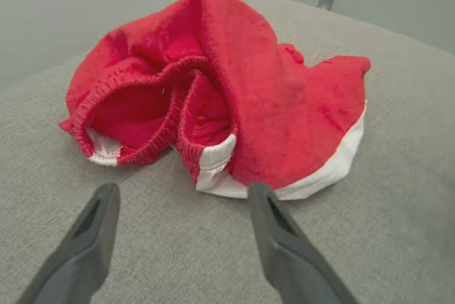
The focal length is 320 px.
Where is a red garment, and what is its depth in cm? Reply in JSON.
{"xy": [231, 95], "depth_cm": 18.9}
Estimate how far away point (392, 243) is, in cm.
21.1
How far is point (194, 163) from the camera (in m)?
0.19
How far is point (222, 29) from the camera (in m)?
0.20
